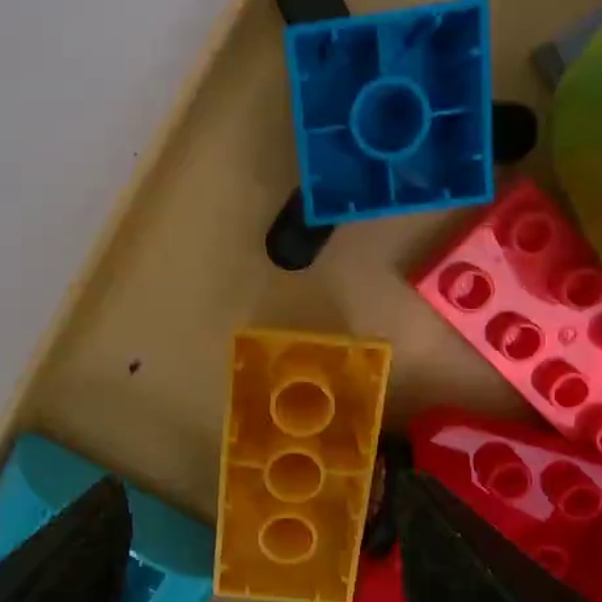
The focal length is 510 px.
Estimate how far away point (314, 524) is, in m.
0.12
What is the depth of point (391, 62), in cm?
8.9
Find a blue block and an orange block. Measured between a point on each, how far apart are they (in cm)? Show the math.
Blue block: pixel (391, 87), depth ~ 8.7 cm
Orange block: pixel (308, 393), depth ~ 11.2 cm
Difference in the image plane ~ 5.8 cm
Depth difference = 11.2 - 8.7 = 2.5 cm
Straight-line distance = sqrt(difference in the image plane**2 + depth difference**2) = sqrt(5.8**2 + 2.5**2) = 6.3 cm
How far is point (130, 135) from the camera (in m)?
0.12
